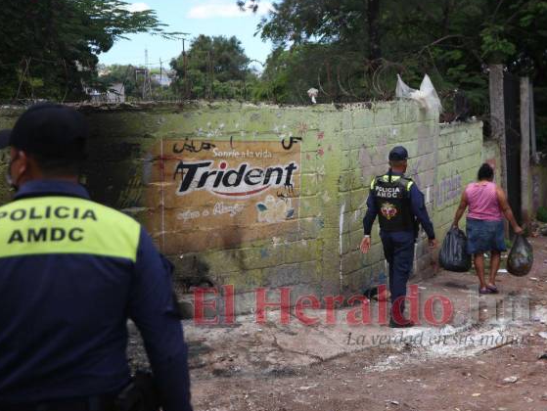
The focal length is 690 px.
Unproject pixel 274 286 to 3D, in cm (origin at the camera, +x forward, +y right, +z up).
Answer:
(663, 1, -78)

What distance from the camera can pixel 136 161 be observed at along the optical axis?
577 cm

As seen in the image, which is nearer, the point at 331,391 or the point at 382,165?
the point at 331,391

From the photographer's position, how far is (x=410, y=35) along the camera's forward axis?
15.2 meters

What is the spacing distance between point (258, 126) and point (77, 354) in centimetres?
462

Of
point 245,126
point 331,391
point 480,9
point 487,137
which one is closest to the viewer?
point 331,391

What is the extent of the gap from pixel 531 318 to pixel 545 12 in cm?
943

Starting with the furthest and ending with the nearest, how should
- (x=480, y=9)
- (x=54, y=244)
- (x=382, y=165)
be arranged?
(x=480, y=9) > (x=382, y=165) > (x=54, y=244)

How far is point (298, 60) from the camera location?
12625 mm

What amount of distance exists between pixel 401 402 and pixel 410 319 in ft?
6.39

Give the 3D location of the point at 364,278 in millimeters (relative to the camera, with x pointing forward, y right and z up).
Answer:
(7413, 976, -782)

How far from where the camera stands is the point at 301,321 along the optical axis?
6.40m

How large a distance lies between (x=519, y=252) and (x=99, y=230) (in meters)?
6.85

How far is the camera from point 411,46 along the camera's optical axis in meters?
14.4

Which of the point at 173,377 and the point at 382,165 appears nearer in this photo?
the point at 173,377

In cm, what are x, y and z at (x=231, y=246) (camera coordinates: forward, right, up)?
(634, -39, -37)

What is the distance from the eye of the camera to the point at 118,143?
18.6 ft

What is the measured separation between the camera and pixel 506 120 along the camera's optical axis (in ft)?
41.9

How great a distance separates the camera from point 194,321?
615cm

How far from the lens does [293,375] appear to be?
5399 mm

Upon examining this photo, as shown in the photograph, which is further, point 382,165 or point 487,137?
point 487,137

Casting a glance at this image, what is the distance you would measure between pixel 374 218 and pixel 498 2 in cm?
1038

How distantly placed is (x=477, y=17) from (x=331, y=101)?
29.9 ft
